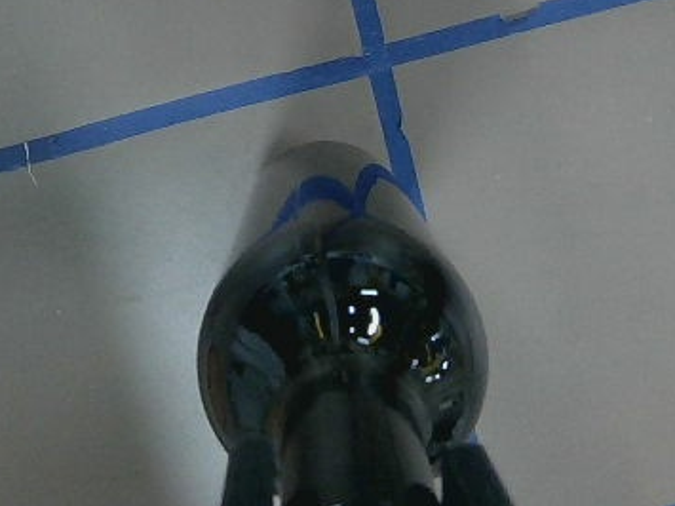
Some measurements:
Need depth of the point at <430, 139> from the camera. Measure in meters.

0.38

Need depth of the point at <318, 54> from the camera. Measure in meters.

0.36

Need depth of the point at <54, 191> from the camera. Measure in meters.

0.37

